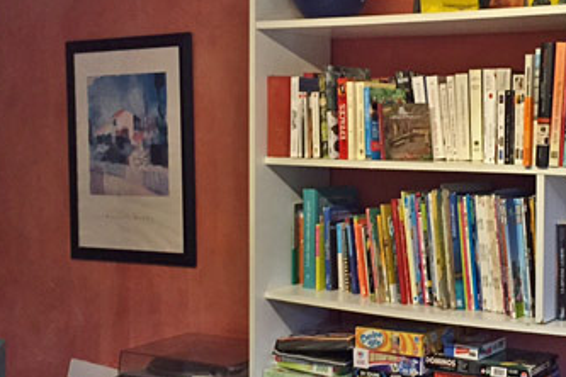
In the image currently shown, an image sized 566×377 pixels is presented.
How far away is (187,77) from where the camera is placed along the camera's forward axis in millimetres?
3876

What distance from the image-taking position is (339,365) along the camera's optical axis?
3161 millimetres

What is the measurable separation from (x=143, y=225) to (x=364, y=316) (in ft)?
3.50

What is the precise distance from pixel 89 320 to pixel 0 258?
55 centimetres

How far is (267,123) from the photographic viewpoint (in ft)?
10.7

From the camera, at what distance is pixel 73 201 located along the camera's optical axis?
168 inches

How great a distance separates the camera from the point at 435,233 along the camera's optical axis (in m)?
2.98

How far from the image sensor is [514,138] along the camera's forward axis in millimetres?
2814

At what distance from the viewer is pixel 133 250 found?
4.10m

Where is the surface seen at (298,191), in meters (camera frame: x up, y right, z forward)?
(-0.01, 0.05, 3.40)

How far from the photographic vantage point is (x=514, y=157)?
111 inches

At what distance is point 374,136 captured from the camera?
3090 millimetres

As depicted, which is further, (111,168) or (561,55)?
(111,168)

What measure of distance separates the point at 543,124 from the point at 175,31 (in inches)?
65.3

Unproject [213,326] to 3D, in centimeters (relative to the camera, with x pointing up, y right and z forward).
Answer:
(-51, -25, 387)

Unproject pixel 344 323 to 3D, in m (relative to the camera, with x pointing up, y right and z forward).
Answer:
(-0.45, 0.20, 3.48)

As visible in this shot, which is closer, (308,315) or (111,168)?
(308,315)

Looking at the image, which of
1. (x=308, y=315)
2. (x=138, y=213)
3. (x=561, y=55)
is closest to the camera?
(x=561, y=55)

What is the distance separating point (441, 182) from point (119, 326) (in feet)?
5.06

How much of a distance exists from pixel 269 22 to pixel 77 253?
1530 millimetres

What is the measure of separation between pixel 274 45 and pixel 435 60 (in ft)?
1.67

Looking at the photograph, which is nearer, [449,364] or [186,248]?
[449,364]

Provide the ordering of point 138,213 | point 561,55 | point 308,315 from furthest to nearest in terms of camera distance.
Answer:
point 138,213, point 308,315, point 561,55
